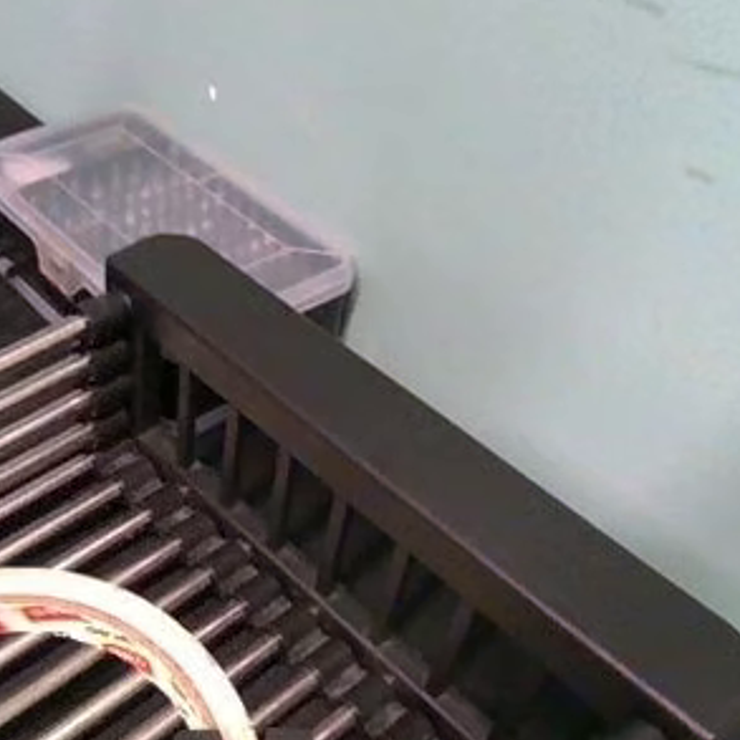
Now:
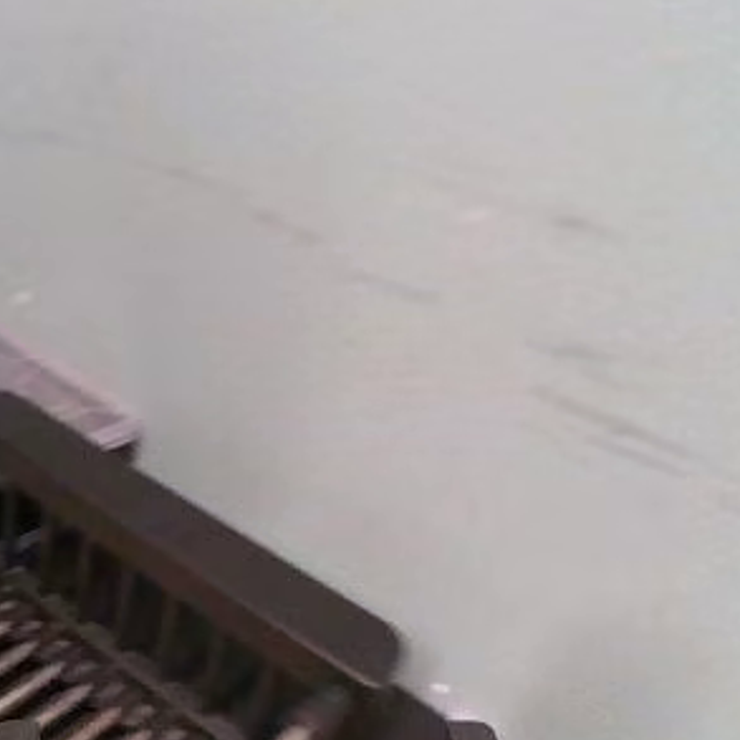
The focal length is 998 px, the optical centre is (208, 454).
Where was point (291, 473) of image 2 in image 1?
[567, 354]
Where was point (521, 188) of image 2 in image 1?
out of view
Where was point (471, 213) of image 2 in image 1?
out of view
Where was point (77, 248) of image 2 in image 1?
[280, 27]
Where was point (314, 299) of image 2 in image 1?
[635, 106]
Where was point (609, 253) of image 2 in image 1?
out of view
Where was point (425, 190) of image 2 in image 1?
out of view
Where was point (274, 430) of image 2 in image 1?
[547, 294]
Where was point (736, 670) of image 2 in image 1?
out of view
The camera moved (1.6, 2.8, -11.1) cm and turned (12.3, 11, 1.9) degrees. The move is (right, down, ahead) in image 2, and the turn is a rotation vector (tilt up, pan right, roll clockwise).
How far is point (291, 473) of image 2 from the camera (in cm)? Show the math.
In image 1: (567, 354)
Lens distortion: small
With the camera's turn undone = (567, 354) rotated by (-12.3, -11, -1.9) degrees = (362, 561)
Disparity in y = 561 - 473 = 88 px
Pixels from centre = 561 - 454 = 107 px
Depth = (focal length · move down - pixels from centre · move ahead) / disparity = (998 · 2.8 - 107 · (-11.1)) / 88 = (2794.4 - (-1187.7)) / 88 = 3982.1 / 88 = 45.3 cm
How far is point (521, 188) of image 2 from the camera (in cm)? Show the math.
In image 1: out of view, so can't triangulate
Estimated depth ≈ 34.0 cm
